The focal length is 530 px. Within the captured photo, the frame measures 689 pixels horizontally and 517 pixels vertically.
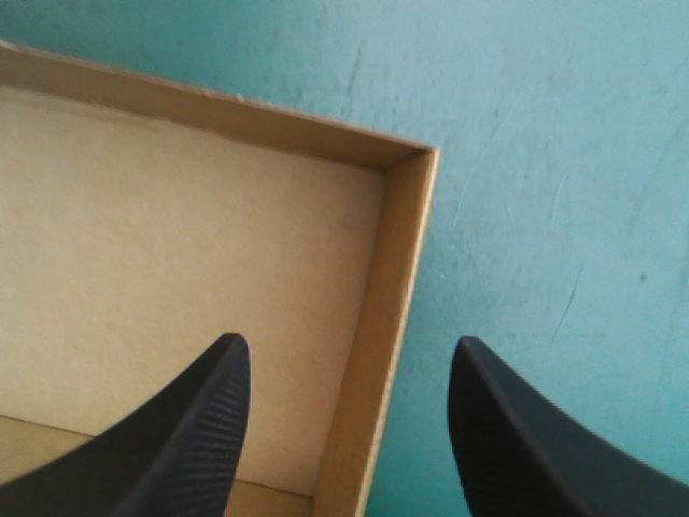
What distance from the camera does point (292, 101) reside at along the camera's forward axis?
288 mm

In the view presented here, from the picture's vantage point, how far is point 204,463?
0.089 m

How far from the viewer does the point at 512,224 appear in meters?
0.281

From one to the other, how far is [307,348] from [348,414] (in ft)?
0.144

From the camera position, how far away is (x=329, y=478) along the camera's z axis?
0.250 metres

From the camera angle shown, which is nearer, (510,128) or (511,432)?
(511,432)

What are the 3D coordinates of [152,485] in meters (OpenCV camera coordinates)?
(-0.023, 0.031, 0.065)

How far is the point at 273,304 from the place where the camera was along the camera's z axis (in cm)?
28.1

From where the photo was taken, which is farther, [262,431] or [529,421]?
[262,431]

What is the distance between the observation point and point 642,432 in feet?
0.905

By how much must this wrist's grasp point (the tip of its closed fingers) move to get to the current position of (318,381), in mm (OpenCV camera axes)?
(-15, 46, 157)

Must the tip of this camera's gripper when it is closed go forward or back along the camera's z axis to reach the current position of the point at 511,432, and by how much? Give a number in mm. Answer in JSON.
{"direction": "back", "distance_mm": 39}

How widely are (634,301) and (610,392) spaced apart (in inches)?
1.92

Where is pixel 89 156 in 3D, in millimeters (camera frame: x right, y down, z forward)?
(-135, -41, 286)

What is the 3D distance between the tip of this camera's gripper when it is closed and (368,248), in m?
0.161

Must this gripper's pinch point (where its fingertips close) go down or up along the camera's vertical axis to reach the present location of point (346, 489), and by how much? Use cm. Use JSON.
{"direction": "down", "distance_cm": 7.1}

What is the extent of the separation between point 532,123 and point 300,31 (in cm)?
13.4

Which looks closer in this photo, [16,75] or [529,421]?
[529,421]

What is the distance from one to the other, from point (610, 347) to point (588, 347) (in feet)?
0.037

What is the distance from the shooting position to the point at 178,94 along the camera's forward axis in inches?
8.43

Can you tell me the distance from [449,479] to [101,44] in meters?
0.297

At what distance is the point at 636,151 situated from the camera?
28.1cm

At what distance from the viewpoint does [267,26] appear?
0.291m

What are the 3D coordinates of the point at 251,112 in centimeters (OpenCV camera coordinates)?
(-3.7, -4.9, 21.6)

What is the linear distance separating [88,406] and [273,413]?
0.319 feet
